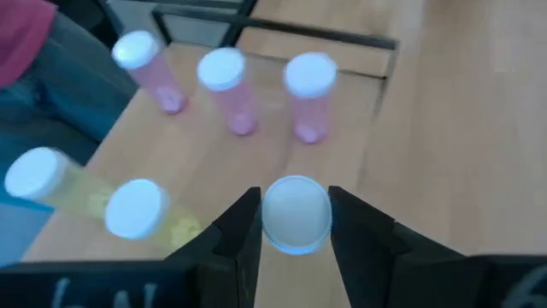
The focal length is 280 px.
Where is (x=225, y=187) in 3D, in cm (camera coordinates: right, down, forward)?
(-3.2, 2.5, 19.2)

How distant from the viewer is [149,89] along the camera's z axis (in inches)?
8.12

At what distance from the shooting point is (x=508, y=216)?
0.291 meters

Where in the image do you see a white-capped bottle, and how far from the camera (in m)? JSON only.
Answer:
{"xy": [296, 213], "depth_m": 0.095}

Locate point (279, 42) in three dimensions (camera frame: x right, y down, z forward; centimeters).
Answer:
(1.2, -18.1, 45.8)

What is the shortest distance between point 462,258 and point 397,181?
0.306 m

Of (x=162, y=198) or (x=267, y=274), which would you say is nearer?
(x=162, y=198)

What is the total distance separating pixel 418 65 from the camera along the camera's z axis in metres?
0.398

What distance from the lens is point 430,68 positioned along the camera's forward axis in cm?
39.3

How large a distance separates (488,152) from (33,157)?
427mm

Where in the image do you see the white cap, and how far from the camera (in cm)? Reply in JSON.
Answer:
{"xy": [296, 196], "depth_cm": 9.8}

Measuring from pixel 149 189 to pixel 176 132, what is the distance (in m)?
0.095

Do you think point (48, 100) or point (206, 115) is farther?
point (48, 100)

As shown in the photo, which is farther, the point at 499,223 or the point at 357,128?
the point at 499,223

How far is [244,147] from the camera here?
0.669 feet

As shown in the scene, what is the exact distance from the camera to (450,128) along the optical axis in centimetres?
34.7

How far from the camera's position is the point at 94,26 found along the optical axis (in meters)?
0.842

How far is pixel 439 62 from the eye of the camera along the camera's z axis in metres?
0.396

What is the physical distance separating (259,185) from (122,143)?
11.9cm
